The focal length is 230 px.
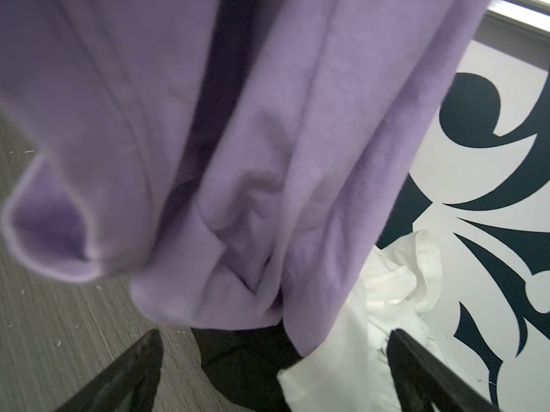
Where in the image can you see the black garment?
(244,359)

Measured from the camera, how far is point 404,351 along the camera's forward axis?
81 millimetres

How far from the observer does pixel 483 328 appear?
0.351m

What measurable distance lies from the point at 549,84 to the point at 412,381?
39.2 cm

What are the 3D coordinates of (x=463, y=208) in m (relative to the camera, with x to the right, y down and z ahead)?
(0.290, 0.003, 0.343)

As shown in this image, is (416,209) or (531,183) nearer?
(531,183)

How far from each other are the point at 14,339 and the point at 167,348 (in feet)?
0.385

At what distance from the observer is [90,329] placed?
221 millimetres

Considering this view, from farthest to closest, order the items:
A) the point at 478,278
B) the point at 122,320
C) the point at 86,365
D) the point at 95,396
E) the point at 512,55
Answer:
1. the point at 478,278
2. the point at 512,55
3. the point at 122,320
4. the point at 86,365
5. the point at 95,396

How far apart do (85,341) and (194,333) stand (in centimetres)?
9.3

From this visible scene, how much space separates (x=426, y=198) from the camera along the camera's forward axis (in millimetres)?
376

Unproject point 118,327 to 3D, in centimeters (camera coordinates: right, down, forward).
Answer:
(-15.1, 11.0, 23.0)

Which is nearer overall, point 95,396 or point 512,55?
point 95,396

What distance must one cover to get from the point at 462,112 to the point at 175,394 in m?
0.476

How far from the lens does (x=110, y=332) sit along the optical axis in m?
0.225

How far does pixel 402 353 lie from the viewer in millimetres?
82

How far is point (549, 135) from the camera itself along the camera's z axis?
0.272m

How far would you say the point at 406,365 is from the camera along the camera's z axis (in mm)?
80
